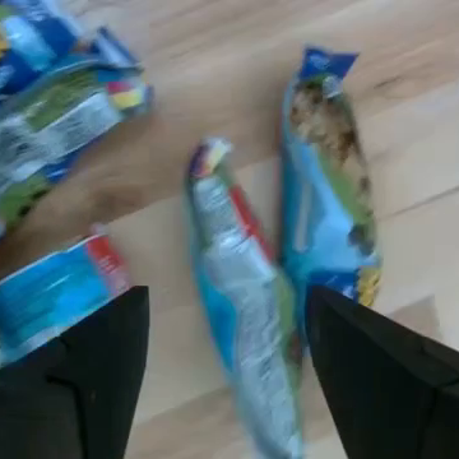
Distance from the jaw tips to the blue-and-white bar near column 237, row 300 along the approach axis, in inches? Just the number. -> 1.3
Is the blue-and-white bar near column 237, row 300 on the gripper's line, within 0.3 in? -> No
